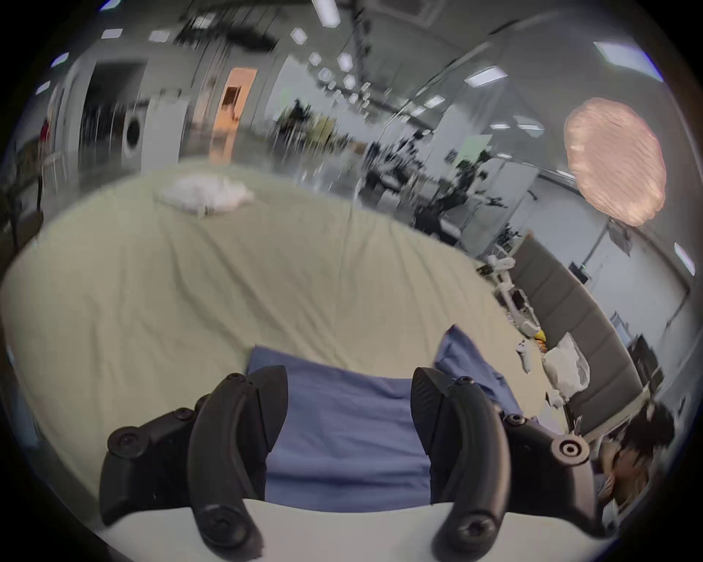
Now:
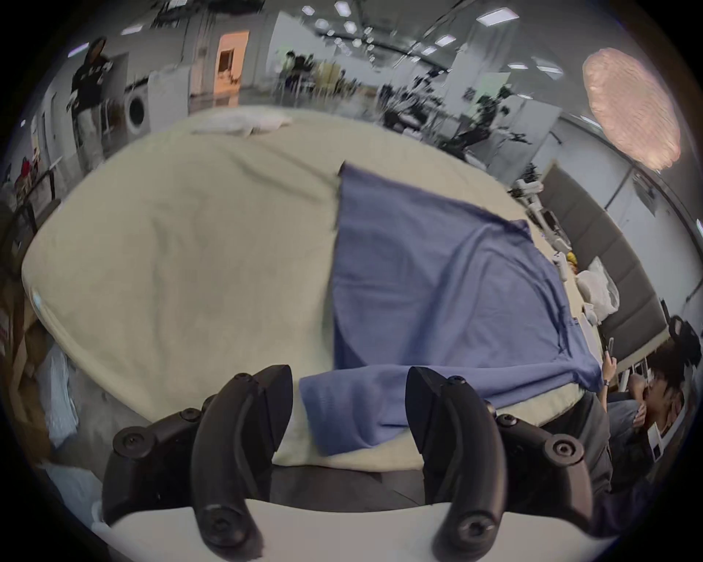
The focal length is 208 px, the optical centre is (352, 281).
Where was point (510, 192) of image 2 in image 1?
[479, 270]
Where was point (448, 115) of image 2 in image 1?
[428, 178]
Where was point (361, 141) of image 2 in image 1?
[317, 229]
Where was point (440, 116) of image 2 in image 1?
[420, 179]
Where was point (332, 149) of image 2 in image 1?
[278, 245]
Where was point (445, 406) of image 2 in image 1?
on the gripper
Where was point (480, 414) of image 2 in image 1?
on the gripper
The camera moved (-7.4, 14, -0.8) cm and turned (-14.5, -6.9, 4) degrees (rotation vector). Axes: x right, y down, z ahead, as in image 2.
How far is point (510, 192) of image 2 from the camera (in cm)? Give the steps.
Same point in image 1: (479, 270)
Lens distortion: too large to triangulate
Estimated depth ≈ 84.8 cm
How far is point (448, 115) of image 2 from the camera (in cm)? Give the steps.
Same point in image 1: (428, 178)
Lens distortion: too large to triangulate
Estimated depth ≈ 272.2 cm
